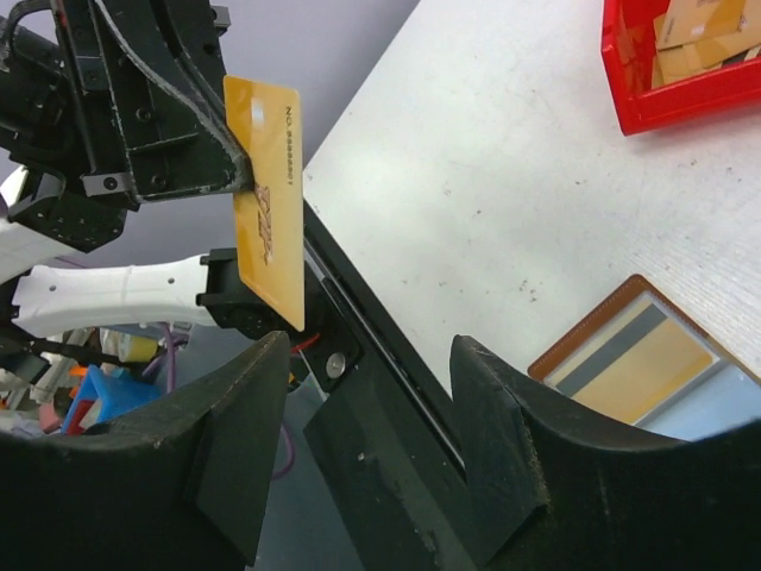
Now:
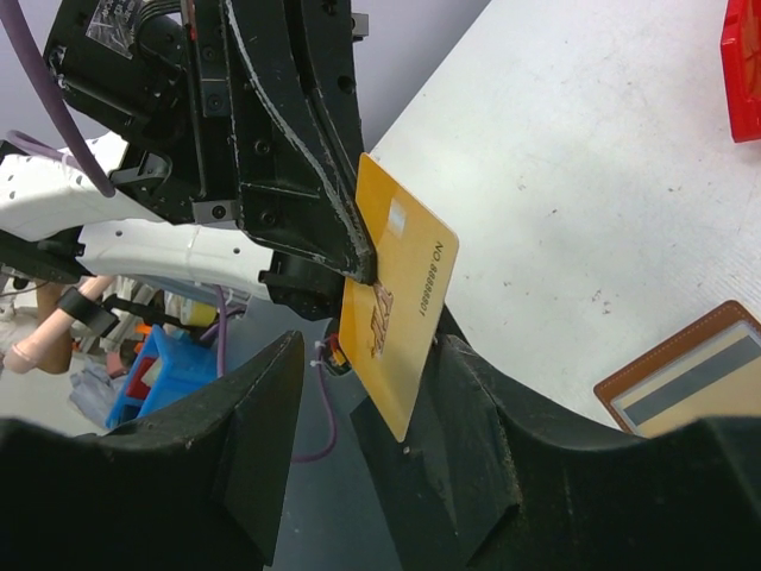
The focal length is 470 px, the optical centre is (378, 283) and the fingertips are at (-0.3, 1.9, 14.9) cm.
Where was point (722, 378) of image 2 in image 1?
[635, 345]
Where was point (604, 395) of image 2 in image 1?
[537, 375]
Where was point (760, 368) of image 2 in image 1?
[665, 331]
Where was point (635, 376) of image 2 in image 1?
[562, 354]
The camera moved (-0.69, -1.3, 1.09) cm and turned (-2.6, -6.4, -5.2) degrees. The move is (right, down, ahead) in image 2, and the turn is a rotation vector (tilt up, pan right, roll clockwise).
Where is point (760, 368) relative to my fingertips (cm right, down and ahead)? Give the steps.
Same point in image 1: (665, 331)
Lens distortion: small
Without the rotation = (665, 331) rotated by (2.6, 6.4, 5.2) degrees = (736, 343)
Shift in y = 343 - 368 = -25 px
Pixels from centre = 343 - 283 = 60 px
Depth = (focal length × move down - pixels from centre × move ahead) / shift = (470 × (-1.3) - 60 × 1.09) / (-25) = (-611 - 65.4) / (-25) = -676.4 / (-25) = 27.1 cm
Right of the camera ≈ 22.4 cm
Down from the camera ≈ 4.9 cm
Offset = (right, down, depth) - fingertips = (22.4, 4.9, 27.1) - (-0.3, 1.9, 14.9) = (22.7, 3.0, 12.2) cm
Would the fingertips close on that exact spot? no
